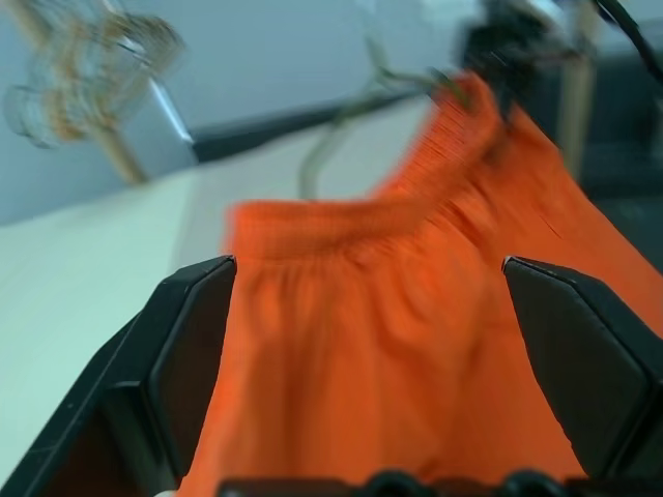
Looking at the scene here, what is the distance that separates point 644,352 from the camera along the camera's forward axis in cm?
6.4

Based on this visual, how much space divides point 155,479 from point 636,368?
0.08 meters

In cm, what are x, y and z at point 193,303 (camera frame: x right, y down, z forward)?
(-2.6, 1.0, 7.5)

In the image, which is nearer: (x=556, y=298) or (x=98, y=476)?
(x=98, y=476)

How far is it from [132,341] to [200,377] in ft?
0.05

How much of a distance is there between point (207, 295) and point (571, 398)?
0.07 meters

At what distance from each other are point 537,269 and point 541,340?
1.6 cm

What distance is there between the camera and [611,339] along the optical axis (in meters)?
0.07

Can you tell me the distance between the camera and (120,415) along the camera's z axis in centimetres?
6.2

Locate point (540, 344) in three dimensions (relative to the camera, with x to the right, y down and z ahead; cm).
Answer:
(4.7, 2.1, 9.2)

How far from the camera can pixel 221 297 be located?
0.09m

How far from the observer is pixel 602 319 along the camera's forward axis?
0.234 feet

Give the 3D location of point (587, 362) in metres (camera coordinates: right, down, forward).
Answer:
(0.046, 0.020, 0.074)

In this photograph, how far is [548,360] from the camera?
0.09 metres

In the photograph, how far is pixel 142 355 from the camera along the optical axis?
0.06m

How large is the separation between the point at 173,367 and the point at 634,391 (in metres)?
0.07

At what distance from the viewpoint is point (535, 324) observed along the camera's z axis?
3.69 inches

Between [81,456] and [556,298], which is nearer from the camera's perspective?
[81,456]

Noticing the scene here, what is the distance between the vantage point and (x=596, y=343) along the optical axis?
0.235 ft
